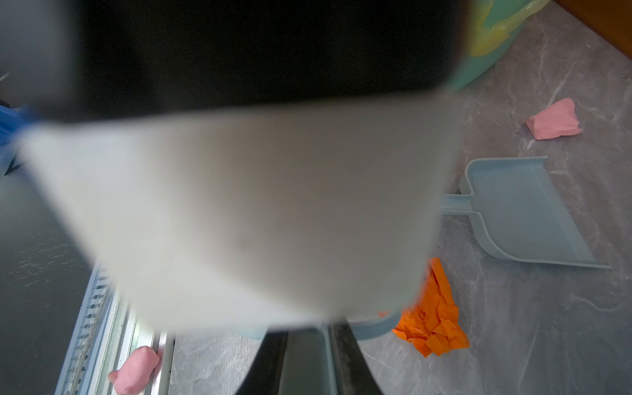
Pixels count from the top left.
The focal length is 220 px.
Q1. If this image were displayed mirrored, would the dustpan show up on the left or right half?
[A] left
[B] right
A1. A

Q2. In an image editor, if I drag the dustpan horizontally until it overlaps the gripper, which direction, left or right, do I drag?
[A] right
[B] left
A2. B

